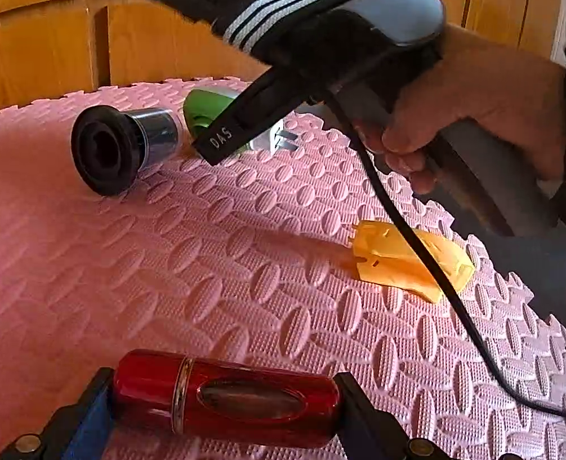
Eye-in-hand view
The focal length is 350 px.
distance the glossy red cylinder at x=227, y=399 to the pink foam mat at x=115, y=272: 3.7 inches
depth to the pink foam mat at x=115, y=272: 5.9 inches
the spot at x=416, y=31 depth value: 3.8 inches
